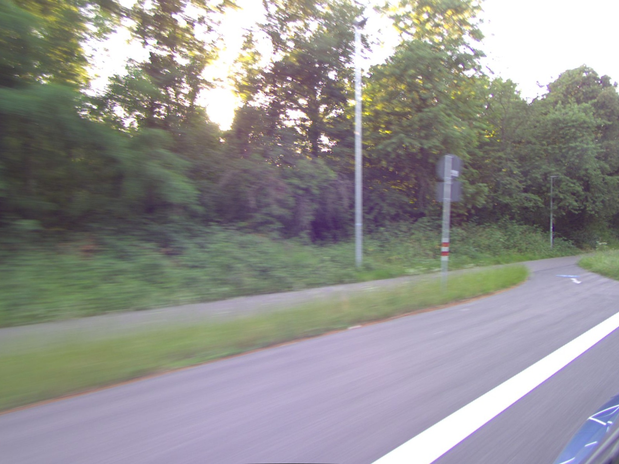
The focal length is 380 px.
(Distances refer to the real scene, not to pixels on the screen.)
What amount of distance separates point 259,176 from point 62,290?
8637 mm

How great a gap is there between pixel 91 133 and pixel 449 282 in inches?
361

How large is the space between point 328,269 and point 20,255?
26.9 feet

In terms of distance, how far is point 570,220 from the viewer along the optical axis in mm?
35800

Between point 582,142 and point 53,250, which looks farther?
point 582,142

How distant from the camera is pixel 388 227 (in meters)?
19.0

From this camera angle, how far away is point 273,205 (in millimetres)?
14379

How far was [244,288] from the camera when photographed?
9.54 metres

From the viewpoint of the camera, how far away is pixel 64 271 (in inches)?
314

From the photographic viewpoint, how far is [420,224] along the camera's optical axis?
1894 cm

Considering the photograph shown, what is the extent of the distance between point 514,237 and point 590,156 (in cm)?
899

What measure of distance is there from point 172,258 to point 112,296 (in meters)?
3.01

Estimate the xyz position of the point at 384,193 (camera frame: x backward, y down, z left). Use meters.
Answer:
(-21.75, -2.09, -4.20)

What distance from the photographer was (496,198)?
90.3 feet

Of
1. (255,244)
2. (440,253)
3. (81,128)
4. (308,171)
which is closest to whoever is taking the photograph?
(81,128)

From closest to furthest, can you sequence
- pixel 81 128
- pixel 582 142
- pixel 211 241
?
pixel 81 128 → pixel 211 241 → pixel 582 142

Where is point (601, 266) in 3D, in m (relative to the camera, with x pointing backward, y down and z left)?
(-15.36, 1.27, -11.28)

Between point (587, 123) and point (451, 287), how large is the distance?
26.9 m

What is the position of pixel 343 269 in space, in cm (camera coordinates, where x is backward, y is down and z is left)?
(-1271, 120, -112)

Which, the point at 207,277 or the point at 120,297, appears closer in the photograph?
the point at 120,297

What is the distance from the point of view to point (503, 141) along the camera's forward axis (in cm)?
2914

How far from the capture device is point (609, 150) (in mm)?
30674
